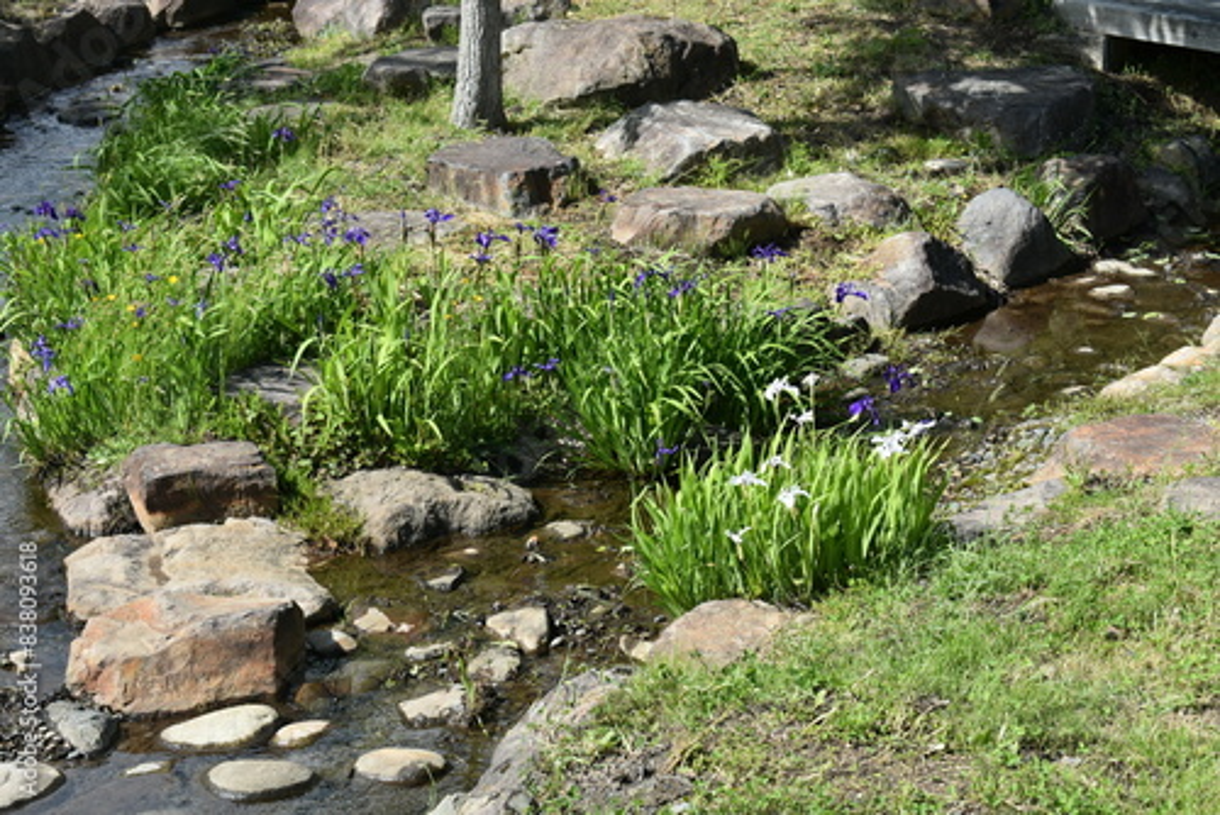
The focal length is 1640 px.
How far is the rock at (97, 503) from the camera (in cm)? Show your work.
Edge pixels: (49, 506), (132, 506)
True size ~ 34.9 cm
Size in the image = 132 - 49 = 83 px
Distance = focal length * true size / size in the image = 1640 * 34.9 / 83 = 689.6 cm
